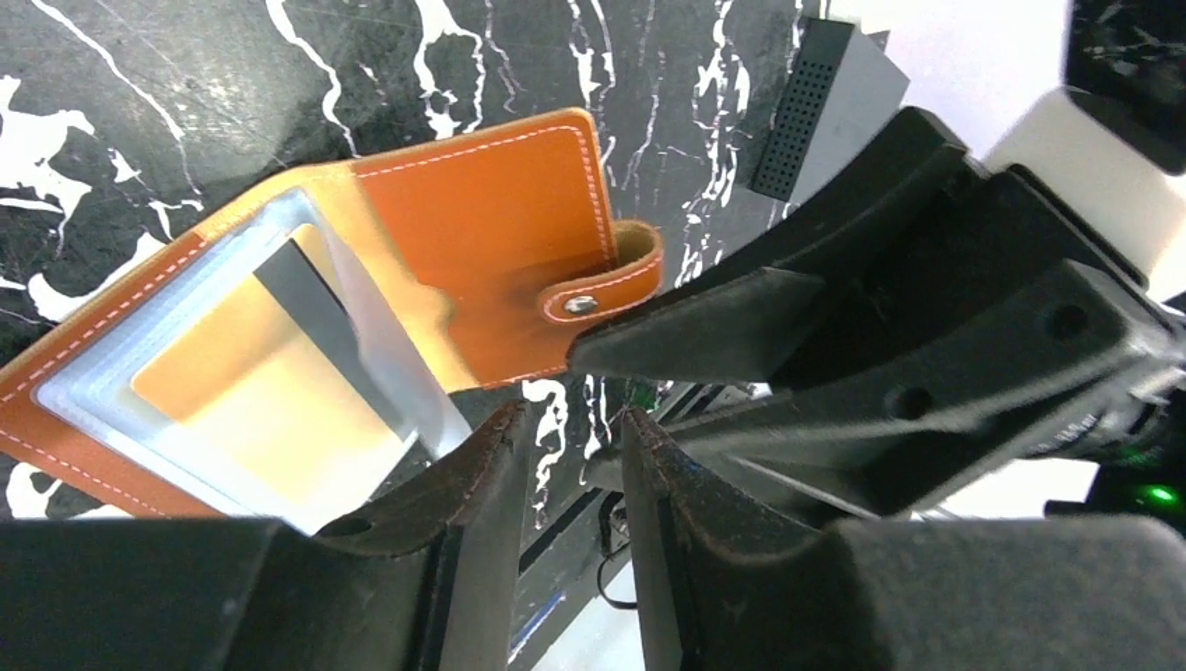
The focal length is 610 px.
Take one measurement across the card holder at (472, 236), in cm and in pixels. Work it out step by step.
Actual span ≈ 14.3 cm
Opposite edges: (78, 486), (598, 164)
Span in pixels = √((598 − 78)² + (486 − 164)²) = 612 px
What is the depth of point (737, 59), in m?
0.29
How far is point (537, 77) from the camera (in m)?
0.20
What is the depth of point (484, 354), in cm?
19.8
